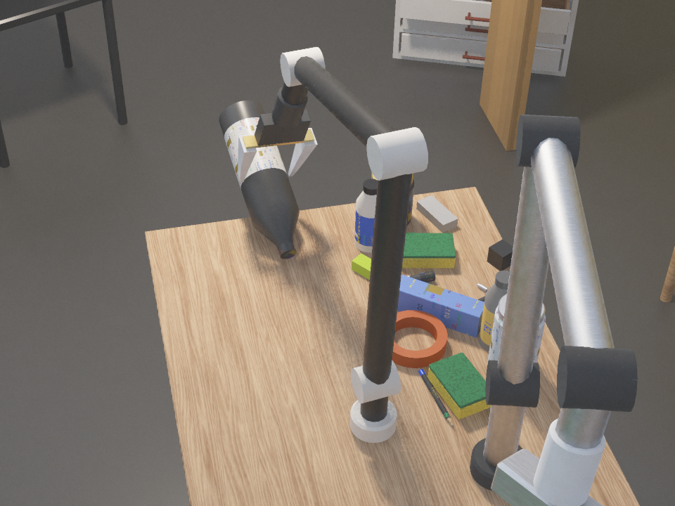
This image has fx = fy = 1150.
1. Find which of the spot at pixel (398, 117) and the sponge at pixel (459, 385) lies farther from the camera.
The spot at pixel (398, 117)
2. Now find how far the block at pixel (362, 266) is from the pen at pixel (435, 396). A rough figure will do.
0.3 meters
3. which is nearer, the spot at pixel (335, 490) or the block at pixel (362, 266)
The spot at pixel (335, 490)
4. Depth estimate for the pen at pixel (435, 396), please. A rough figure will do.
1.8 meters
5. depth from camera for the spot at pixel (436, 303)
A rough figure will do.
1.9 meters
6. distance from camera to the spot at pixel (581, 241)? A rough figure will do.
1.2 meters
